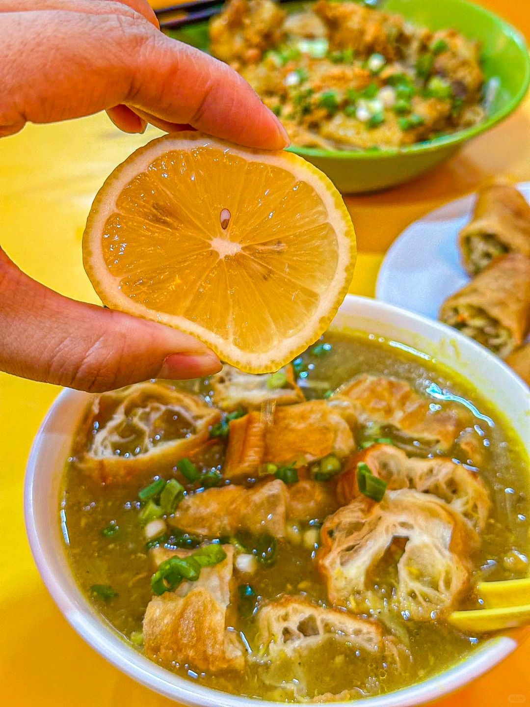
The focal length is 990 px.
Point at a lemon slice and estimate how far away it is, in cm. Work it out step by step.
Position in the image: (223, 247)
Edges: (93, 204), (348, 287)
Span in the image = sqrt((348 - 93)^2 + (287 - 204)^2) = 268 px
Physical span ≈ 6.1 cm
Distance = focal length * physical span / span in the image = 990 * 6.1 / 268 = 22.5 cm
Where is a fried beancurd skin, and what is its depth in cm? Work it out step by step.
Position in the image: (414, 561)
Edges: (321, 547), (472, 560)
Span in the image = sqrt((472 - 321)^2 + (560 - 547)^2) = 152 px
Physical span ≈ 3.6 cm
Distance = focal length * physical span / span in the image = 990 * 3.6 / 152 = 23.4 cm
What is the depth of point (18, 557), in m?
0.263
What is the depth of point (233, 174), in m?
0.222
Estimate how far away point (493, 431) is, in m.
0.272
